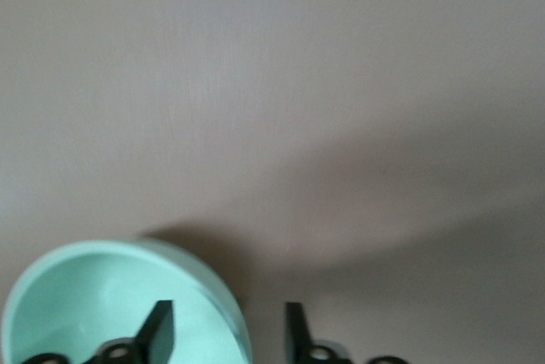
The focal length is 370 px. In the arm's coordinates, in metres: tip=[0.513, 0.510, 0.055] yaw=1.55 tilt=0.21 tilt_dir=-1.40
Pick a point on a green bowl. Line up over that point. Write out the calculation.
Green bowl: pixel (88, 293)
Where the gripper would land: (255, 272)
Error right in the image ~ -0.097 m
Error up in the image ~ -0.011 m
Image right, in the arm's axes = (cos(yaw), sin(yaw)) = (cos(1.55), sin(1.55)) = (0.021, 1.000)
Image up, in the arm's axes = (-sin(yaw), cos(yaw)) = (-1.000, 0.021)
Move = error right * image right + error up * image up = -0.097 * (0.021, 1.000) + (-0.011) * (-1.000, 0.021) = (0.009, -0.097) m
Goal = tip + move = (0.513, 0.510) + (0.009, -0.097) = (0.522, 0.413) m
Length of the move = sqrt(0.009**2 + (-0.097)**2) = 0.097 m
Lined up to begin with (within 0.02 m)? 0.097 >= 0.02, so no
